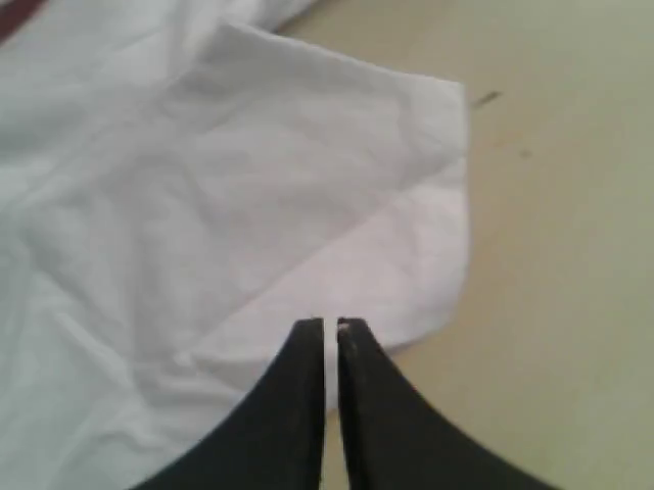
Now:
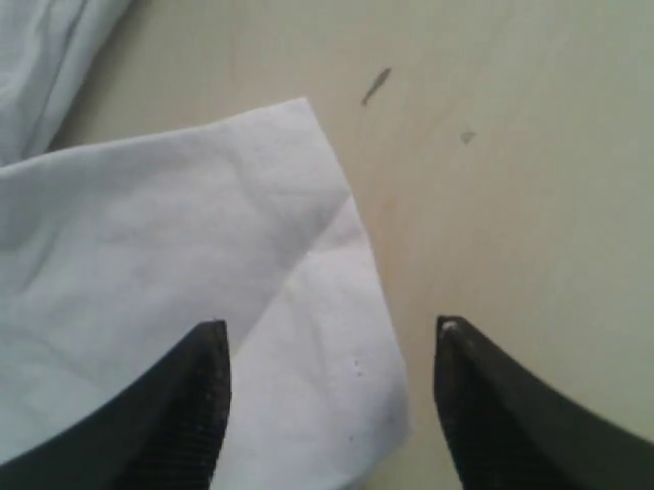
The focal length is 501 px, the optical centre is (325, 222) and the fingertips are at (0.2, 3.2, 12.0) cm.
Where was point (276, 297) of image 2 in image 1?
[384, 208]
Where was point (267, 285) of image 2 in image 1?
[384, 196]
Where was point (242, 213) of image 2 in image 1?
[392, 139]
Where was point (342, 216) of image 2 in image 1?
[453, 168]
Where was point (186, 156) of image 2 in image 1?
[373, 86]
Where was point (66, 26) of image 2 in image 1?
out of view
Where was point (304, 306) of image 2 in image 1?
[406, 217]
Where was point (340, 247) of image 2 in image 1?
[444, 188]
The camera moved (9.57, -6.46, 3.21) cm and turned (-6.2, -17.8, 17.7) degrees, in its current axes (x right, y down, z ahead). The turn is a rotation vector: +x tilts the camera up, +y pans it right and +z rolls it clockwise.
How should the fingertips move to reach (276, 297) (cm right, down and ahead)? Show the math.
Same point in image 1: (384, 208)
Lens distortion: small
Without the rotation = (384, 208) rotated by (6.2, 17.8, -17.7) degrees = (536, 105)
Disparity in x = 536 - 276 = 260 px
Pixels from centre = 536 - 325 = 211 px
Depth = (focal length * move right - pixels from centre * move ahead) / disparity = (501 * 9.57 - 211 * 3.21) / 260 = (4794.57 - 677.31) / 260 = 4117.26 / 260 = 15.8 cm
Right of the camera = (x - centre x) * depth / focal length = (276 - 325) * 15.8 / 501 = -1.5 cm
Down from the camera = (y - centre y) * depth / focal length = (297 - 222) * 15.8 / 501 = 2.4 cm
Offset = (right, down, depth) - fingertips = (-1.5, 2.4, 15.8) - (0.2, 3.2, 12.0) = (-1.7, -0.8, 3.8) cm
Is that point where the fingertips would close? no
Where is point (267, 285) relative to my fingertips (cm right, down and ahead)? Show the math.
Same point in image 1: (384, 196)
Lens distortion: small
Without the rotation = (384, 196) rotated by (6.2, 17.8, -17.7) degrees = (532, 93)
Disparity in x = 532 - 267 = 265 px
Pixels from centre = 532 - 325 = 207 px
Depth = (focal length * move right - pixels from centre * move ahead) / disparity = (501 * 9.57 - 207 * 3.21) / 265 = (4794.57 - 664.47) / 265 = 4130.1 / 265 = 15.6 cm
Right of the camera = (x - centre x) * depth / focal length = (267 - 325) * 15.6 / 501 = -1.8 cm
Down from the camera = (y - centre y) * depth / focal length = (285 - 222) * 15.6 / 501 = 2.0 cm
Offset = (right, down, depth) - fingertips = (-1.8, 2.0, 15.6) - (0.2, 3.2, 12.0) = (-2.0, -1.2, 3.6) cm
Is that point where the fingertips would close? no
